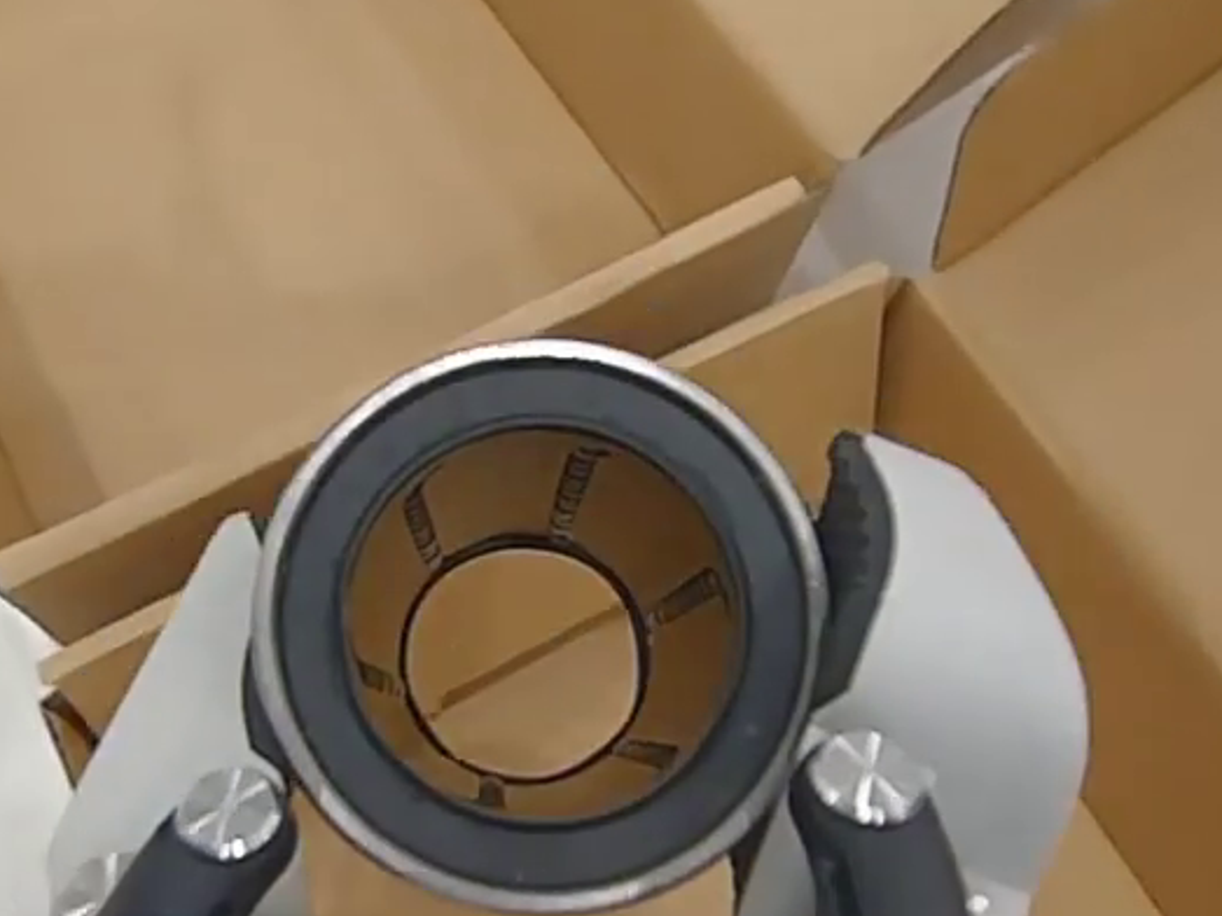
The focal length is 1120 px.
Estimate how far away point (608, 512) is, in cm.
11.4
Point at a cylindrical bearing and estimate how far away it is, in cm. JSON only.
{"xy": [592, 466], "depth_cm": 10.4}
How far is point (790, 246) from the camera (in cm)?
26.5
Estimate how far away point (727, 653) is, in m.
0.100
